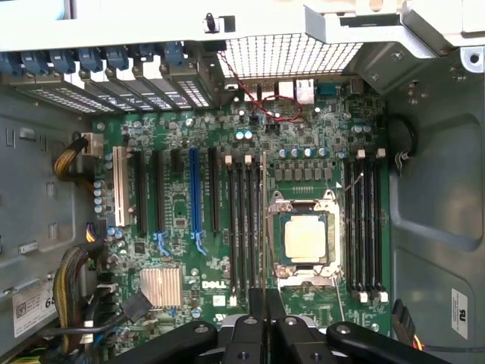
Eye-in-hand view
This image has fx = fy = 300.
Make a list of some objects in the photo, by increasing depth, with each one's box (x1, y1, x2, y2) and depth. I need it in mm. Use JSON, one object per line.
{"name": "black cable connector", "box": [391, 299, 415, 346], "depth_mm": 183}
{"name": "gray metal computer case", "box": [0, 0, 485, 355], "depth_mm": 183}
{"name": "black yellow cable bundle", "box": [54, 246, 89, 354], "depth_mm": 257}
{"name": "black yellow cable bundle", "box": [54, 137, 94, 192], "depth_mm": 267}
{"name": "black cable connector", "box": [120, 291, 152, 323], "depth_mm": 285}
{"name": "black yellow cable bundle", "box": [86, 223, 97, 243], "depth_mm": 299}
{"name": "green motherboard", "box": [93, 85, 390, 353], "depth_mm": 327}
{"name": "silver finned heatsink", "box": [140, 268, 183, 309], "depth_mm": 329}

